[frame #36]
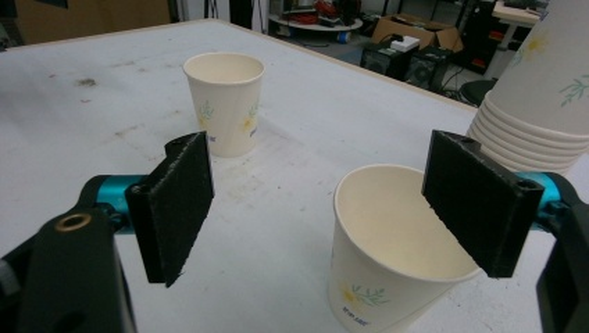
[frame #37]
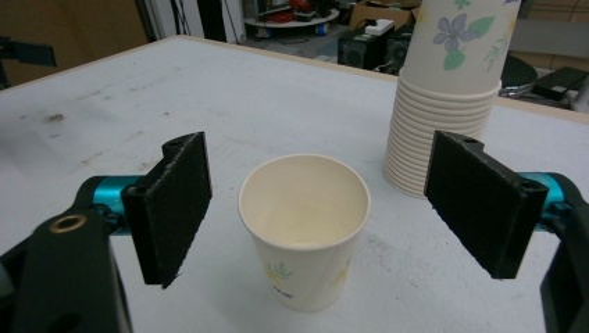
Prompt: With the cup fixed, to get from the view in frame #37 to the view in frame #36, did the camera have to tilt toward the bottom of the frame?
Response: Yes

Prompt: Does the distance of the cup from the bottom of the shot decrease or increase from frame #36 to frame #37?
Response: Decrease

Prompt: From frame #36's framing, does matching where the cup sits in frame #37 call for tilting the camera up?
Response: Yes

